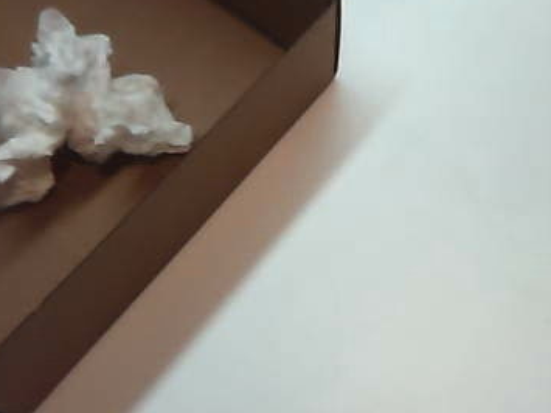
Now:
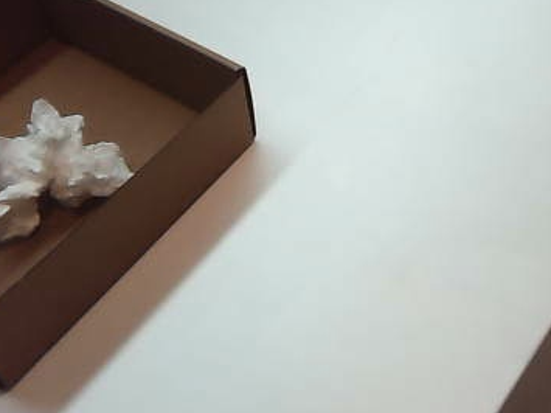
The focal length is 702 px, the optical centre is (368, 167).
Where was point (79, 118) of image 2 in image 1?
[105, 41]
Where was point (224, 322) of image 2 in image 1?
[302, 339]
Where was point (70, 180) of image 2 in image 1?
[96, 136]
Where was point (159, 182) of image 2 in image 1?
[221, 152]
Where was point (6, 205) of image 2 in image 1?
[10, 166]
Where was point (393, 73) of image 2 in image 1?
out of view
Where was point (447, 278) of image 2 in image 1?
out of view
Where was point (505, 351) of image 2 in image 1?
out of view
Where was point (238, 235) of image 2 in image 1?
[317, 215]
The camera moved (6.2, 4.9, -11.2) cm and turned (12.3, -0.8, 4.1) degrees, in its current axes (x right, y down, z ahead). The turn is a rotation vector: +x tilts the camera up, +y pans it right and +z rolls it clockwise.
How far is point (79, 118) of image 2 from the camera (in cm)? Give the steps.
In image 1: (105, 41)
Lens distortion: small
With the camera's turn undone = (105, 41) rotated by (-12.3, 0.8, -4.1) degrees = (116, 212)
Disparity in y = 212 - 118 = 94 px
Pixels from centre = 212 - 167 = 45 px
Depth = (focal length · move down - pixels from centre · move ahead) / disparity = (702 · 4.9 - 45 · (-11.2)) / 94 = (3439.8 - (-504)) / 94 = 3943.8 / 94 = 42.0 cm
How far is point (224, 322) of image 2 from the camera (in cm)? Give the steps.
In image 1: (302, 339)
Lens distortion: small
With the camera's turn undone = (302, 339) rotated by (-12.3, 0.8, -4.1) degrees = (326, 514)
Disparity in y = 514 - 322 = 192 px
Pixels from centre = 514 - 167 = 347 px
Depth = (focal length · move down - pixels from centre · move ahead) / disparity = (702 · 4.9 - 347 · (-11.2)) / 192 = (3439.8 - (-3886.4)) / 192 = 7326.2 / 192 = 38.2 cm
